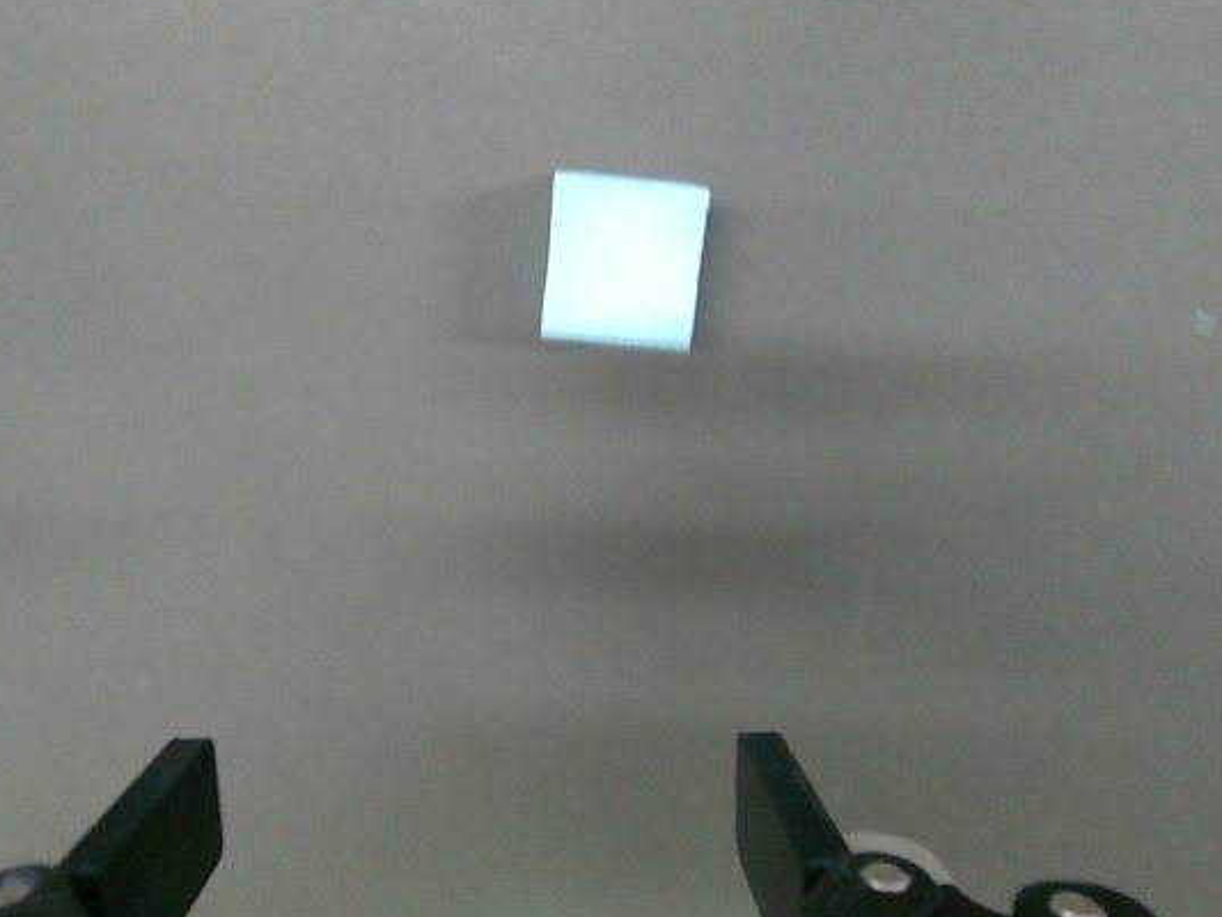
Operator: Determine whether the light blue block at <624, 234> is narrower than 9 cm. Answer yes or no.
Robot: yes
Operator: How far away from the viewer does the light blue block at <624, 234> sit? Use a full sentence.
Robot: From the viewpoint of this photo, the light blue block at <624, 234> is 33.4 cm away.
